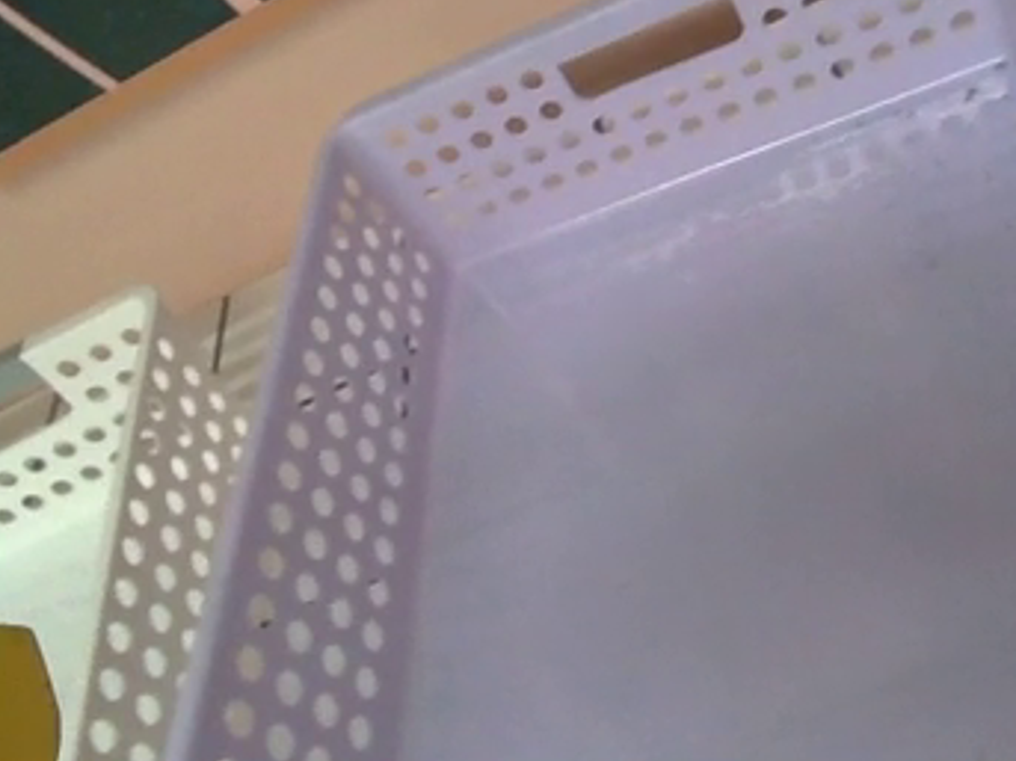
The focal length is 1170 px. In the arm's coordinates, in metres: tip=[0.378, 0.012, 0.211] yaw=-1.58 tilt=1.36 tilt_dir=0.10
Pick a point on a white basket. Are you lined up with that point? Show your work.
White basket: pixel (75, 531)
Where the gripper would land, going straight down: below the picture
Error right in the picture ≈ -0.329 m
Error up in the picture ≈ 0.240 m
Picture right, in the arm's axes = (cos(yaw), sin(yaw)) = (cos(-1.58), sin(-1.58)) = (-0.009, -1.000)
Picture up, in the arm's axes = (-sin(yaw), cos(yaw)) = (1.000, -0.009)
Move = error right * picture right + error up * picture up = -0.329 * (-0.009, -1.000) + 0.240 * (1.000, -0.009) = (0.243, 0.327) m
Target = tip + move = (0.378, 0.012) + (0.243, 0.327) = (0.621, 0.339) m
Length of the move = sqrt(0.243^2 + 0.327^2) = 0.407 m
Lined up (within 0.02 m)? 0.407 >= 0.02, so no
